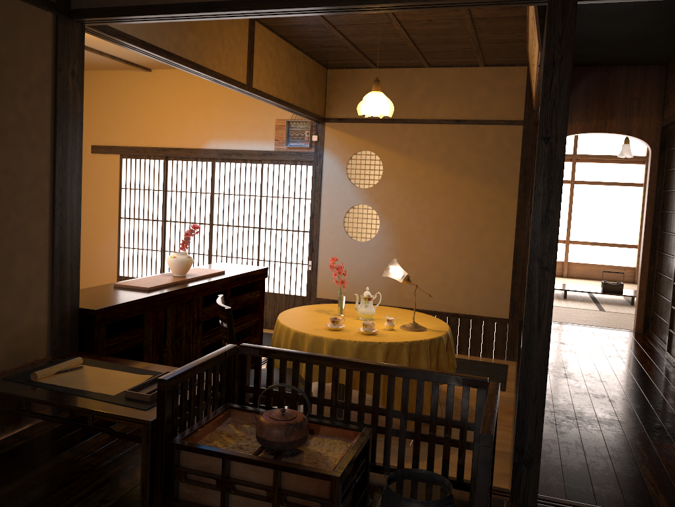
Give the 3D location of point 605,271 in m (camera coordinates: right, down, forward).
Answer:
(3.55, 0.46, 7.75)

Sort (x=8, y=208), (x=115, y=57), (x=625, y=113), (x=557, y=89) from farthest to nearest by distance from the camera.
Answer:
(x=115, y=57), (x=625, y=113), (x=8, y=208), (x=557, y=89)

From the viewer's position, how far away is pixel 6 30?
8.48ft

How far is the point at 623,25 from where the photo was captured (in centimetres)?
441

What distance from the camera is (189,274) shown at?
433 cm

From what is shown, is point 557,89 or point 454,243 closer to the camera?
point 557,89

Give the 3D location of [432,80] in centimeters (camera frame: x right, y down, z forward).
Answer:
(101, -165, 622)

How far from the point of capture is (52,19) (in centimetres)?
282

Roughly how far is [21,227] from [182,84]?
15.7 feet

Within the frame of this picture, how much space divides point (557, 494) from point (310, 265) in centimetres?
450

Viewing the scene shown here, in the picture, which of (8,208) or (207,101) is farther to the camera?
(207,101)

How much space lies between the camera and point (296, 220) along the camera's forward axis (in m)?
8.67

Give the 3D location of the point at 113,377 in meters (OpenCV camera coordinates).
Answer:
(-1.00, 0.63, 2.60)

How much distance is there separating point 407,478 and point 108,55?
5.93 meters

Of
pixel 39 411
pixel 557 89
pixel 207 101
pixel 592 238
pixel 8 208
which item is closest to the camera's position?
pixel 557 89

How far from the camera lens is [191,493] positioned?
6.87ft

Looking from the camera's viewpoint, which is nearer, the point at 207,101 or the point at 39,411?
the point at 39,411

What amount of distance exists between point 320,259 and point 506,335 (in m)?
2.20

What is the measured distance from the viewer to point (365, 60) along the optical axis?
603 cm

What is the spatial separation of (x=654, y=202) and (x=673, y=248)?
0.70 m

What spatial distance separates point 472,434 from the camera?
13.6ft

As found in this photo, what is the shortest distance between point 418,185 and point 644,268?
2.36 meters

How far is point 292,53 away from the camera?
18.4 ft
